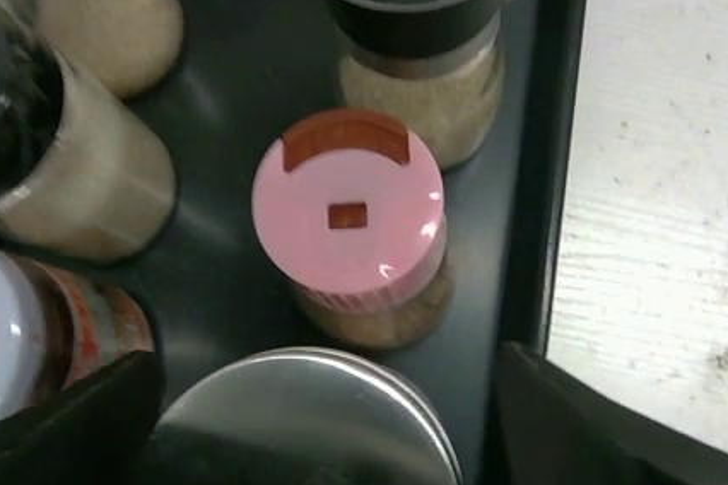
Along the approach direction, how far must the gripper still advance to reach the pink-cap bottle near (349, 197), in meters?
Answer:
Approx. 0.036 m.
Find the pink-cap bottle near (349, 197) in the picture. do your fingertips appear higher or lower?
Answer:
Lower.
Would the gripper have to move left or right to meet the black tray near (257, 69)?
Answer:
Left.
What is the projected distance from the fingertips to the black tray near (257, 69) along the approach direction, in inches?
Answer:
Approx. 6.7 in.
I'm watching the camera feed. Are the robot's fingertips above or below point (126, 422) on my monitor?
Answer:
Above.
